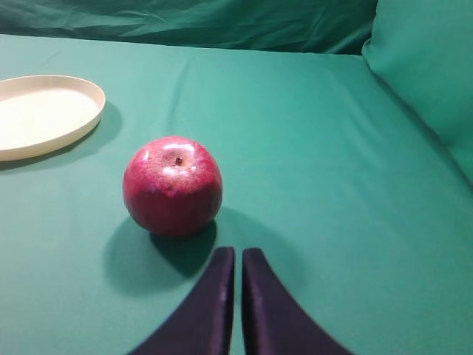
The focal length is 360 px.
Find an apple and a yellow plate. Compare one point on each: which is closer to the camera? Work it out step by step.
Apple: at (172, 185), depth ≈ 26.4 cm
Yellow plate: at (44, 117), depth ≈ 45.1 cm
Compare the depths: 26.4 < 45.1
Closer to the camera: apple
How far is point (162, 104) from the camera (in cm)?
50.0
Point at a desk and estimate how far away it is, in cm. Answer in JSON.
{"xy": [332, 185], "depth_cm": 37.3}
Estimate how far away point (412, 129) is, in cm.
47.0
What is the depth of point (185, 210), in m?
0.27
